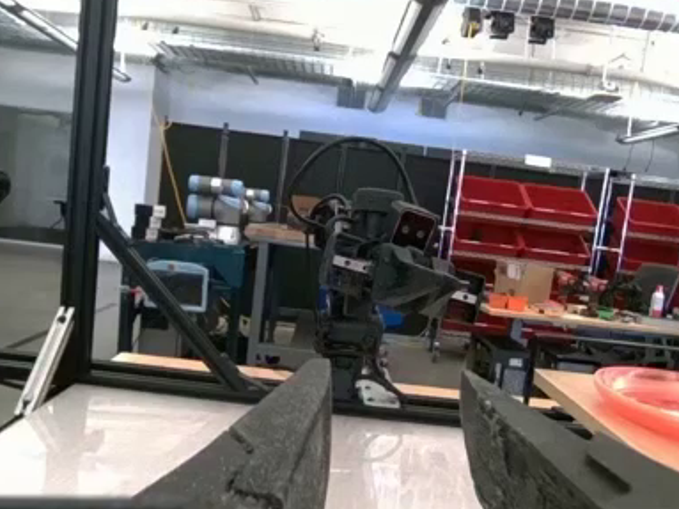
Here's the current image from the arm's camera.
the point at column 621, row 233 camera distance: 3.98 m
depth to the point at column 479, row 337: 3.17 m
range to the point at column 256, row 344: 2.82 m
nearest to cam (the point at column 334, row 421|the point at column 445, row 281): the point at column 445, row 281
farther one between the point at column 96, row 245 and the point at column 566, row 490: the point at column 96, row 245
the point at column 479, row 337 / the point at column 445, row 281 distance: 2.71 m
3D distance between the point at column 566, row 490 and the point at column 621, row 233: 4.36 m
